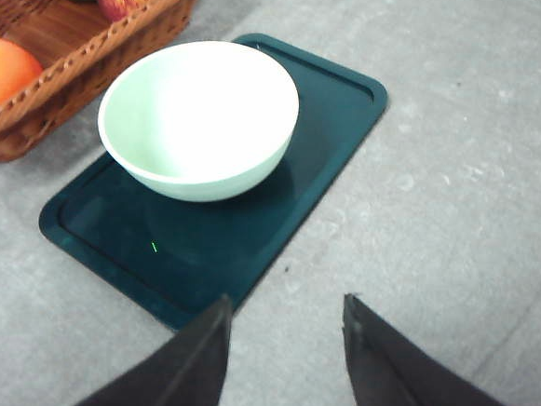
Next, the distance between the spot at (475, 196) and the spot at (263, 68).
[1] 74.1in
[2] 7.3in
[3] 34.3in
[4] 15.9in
2

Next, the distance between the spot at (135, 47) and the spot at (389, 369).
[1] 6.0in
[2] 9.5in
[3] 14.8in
3

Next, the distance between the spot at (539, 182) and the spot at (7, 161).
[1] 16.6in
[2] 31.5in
1

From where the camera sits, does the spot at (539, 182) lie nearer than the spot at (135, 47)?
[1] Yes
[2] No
1

